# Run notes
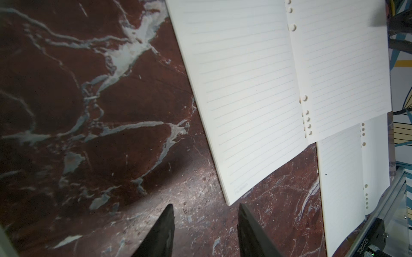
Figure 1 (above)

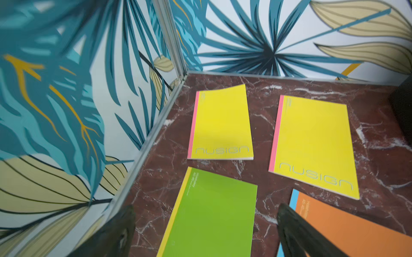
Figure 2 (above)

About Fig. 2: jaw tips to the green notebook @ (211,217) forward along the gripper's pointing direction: 4 inches.
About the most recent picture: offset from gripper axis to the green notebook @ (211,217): Right 0 inches, then down 7 inches.
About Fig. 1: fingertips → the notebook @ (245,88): 5 inches.
